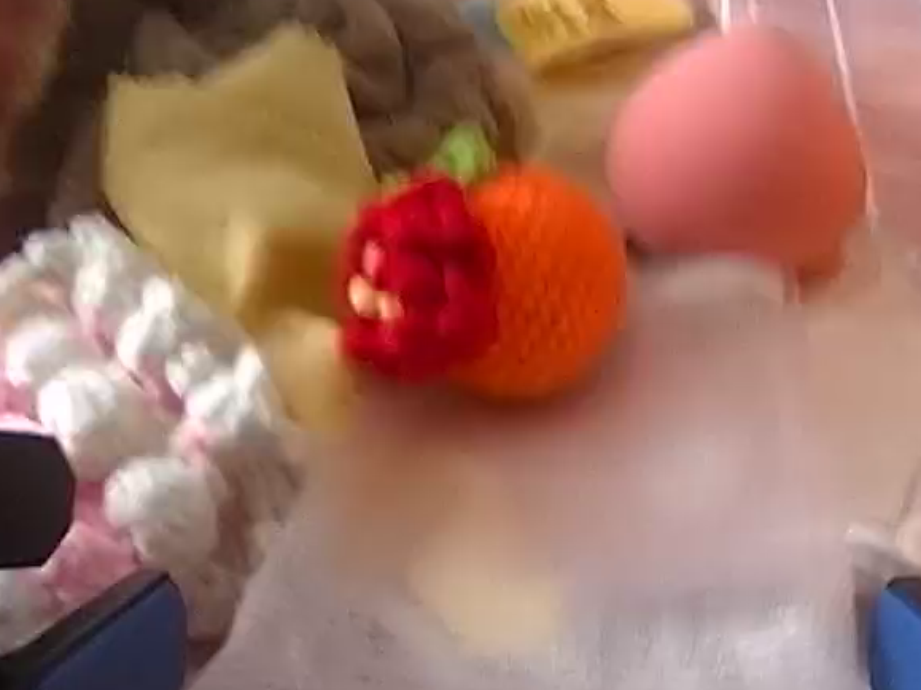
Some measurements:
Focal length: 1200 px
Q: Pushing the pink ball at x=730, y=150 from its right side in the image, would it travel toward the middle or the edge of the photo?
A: the middle
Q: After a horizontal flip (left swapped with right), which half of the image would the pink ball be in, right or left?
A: left
